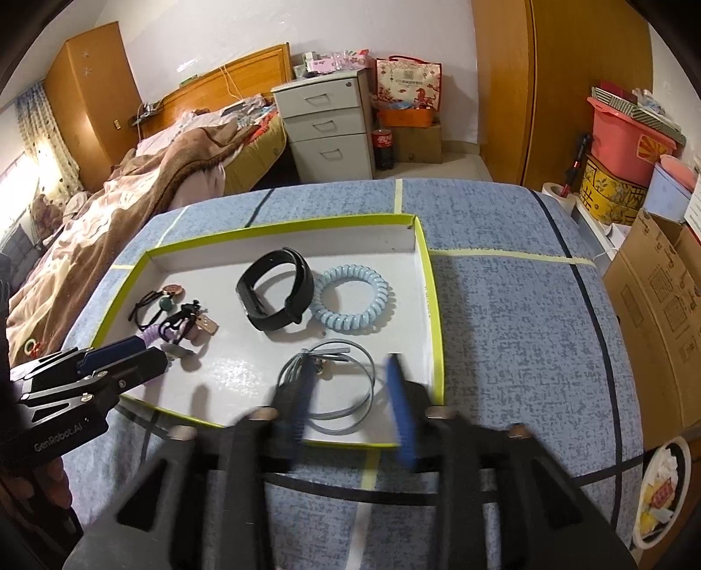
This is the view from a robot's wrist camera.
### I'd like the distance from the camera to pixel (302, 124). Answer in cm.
107

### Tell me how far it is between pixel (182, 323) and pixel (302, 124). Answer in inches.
48

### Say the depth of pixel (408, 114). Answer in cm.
115

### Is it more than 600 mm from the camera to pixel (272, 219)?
no

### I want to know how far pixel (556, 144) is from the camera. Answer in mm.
583

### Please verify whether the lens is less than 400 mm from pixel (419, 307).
yes

